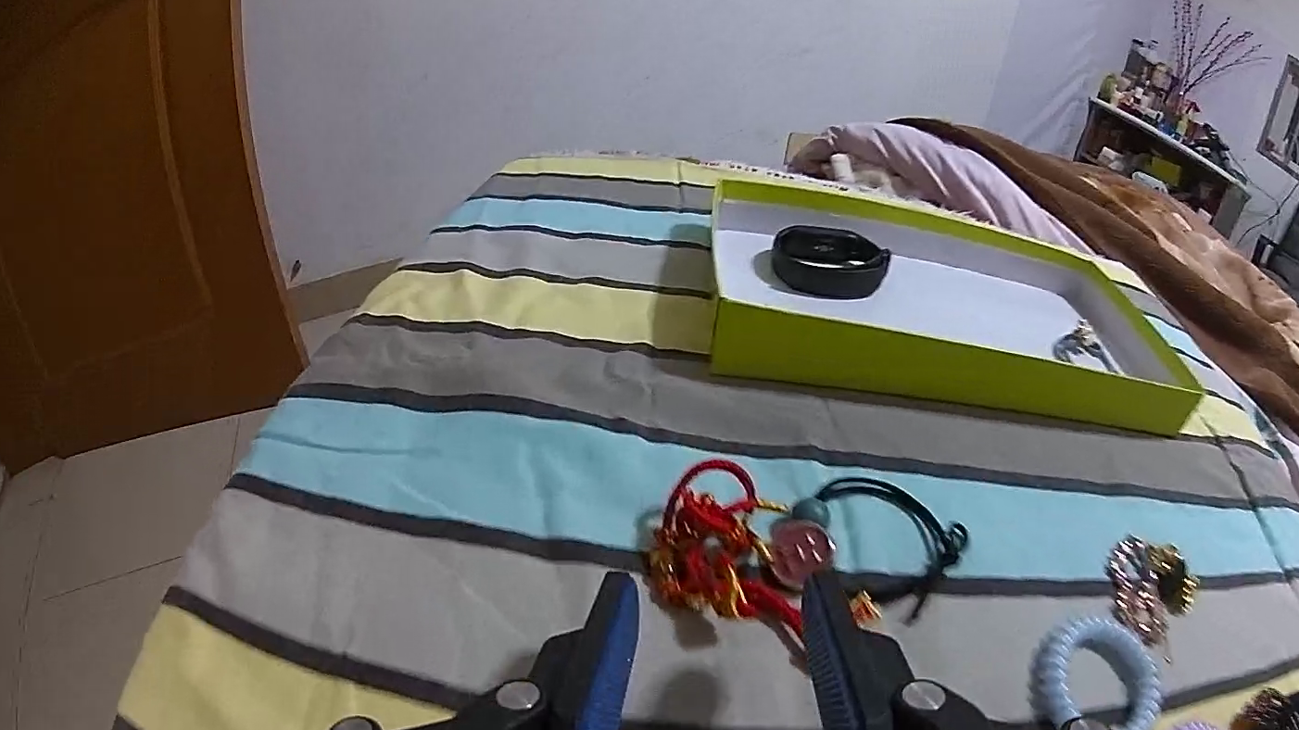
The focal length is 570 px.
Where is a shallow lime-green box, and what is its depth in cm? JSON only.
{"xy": [969, 310], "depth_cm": 30.5}
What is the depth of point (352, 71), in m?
0.760
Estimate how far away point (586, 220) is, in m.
0.319
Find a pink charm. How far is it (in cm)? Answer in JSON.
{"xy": [800, 545], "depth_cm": 16.5}
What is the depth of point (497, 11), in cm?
81.9
